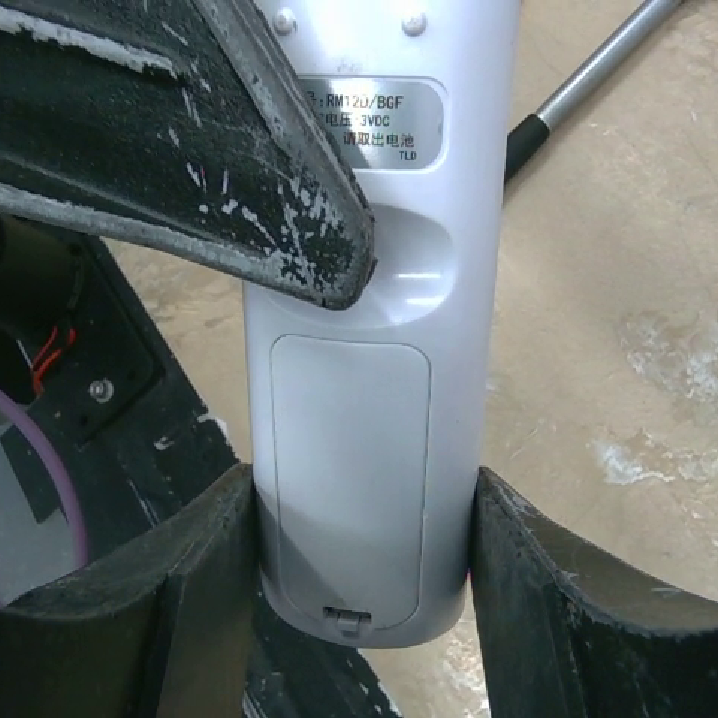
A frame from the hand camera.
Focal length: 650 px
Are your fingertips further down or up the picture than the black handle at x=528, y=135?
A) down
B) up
A)
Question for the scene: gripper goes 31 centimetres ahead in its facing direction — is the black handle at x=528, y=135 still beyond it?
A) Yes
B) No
B)
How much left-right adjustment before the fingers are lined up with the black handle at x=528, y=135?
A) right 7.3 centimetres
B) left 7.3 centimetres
A)
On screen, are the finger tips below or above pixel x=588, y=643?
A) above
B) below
A)
